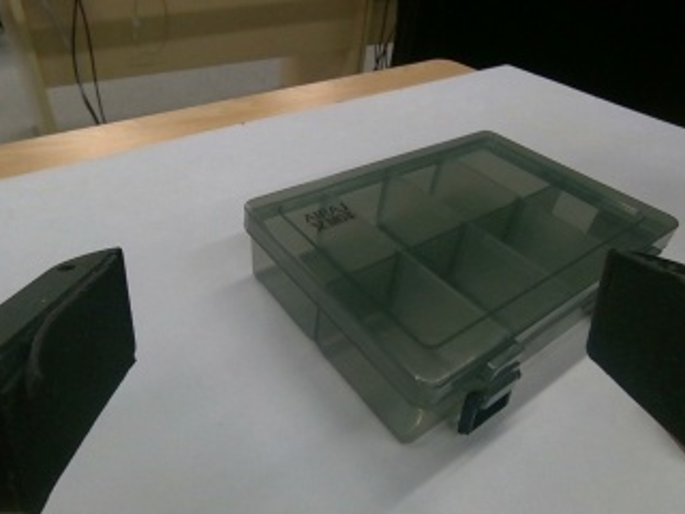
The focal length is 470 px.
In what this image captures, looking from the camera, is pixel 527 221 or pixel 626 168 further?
pixel 626 168

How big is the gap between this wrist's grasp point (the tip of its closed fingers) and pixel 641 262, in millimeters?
58

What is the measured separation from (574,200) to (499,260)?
0.079 meters

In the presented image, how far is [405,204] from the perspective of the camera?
0.853 feet

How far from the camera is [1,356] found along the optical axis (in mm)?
54

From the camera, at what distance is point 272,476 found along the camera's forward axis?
0.177m

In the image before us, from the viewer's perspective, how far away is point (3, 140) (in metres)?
1.680

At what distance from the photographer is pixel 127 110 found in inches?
77.06

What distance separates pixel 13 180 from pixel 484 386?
0.326 metres

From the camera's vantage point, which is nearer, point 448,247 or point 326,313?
point 326,313

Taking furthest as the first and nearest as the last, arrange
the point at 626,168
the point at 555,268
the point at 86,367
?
1. the point at 626,168
2. the point at 555,268
3. the point at 86,367

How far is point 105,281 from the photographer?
0.079 m

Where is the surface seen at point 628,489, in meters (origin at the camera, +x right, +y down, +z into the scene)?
(0.114, 0.093, 0.192)

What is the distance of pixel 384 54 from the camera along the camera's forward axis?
75.24 inches

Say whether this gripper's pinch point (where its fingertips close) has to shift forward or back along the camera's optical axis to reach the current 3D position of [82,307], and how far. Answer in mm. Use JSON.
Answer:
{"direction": "back", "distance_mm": 40}

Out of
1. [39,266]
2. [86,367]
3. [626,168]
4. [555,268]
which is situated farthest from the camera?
[626,168]

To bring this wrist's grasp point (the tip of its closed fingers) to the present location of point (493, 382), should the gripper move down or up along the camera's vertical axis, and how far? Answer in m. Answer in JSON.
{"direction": "down", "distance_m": 0.047}

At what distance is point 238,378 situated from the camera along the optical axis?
0.683ft

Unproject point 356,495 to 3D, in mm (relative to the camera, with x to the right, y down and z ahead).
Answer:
(5, 90, 175)

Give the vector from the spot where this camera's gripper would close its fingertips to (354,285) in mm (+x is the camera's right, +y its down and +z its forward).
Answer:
(3, 10, 88)

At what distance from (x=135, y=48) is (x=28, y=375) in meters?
1.551

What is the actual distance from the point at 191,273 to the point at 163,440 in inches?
3.95

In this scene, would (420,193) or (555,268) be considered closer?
(555,268)

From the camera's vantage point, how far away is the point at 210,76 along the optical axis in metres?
2.329

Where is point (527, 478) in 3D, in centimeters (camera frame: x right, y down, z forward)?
(7.4, 8.8, 19.0)

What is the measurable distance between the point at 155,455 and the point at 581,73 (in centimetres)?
118.5

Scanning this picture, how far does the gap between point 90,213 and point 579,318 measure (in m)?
0.296
